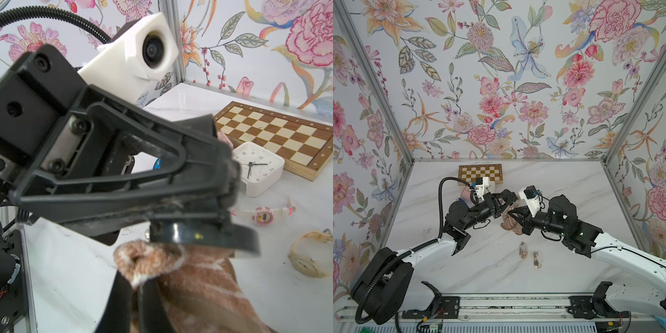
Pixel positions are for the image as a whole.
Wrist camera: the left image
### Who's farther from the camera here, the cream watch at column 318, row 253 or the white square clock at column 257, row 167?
white square clock

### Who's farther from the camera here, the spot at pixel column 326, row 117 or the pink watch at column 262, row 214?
spot at pixel column 326, row 117

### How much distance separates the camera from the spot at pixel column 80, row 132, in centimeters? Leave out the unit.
8.0

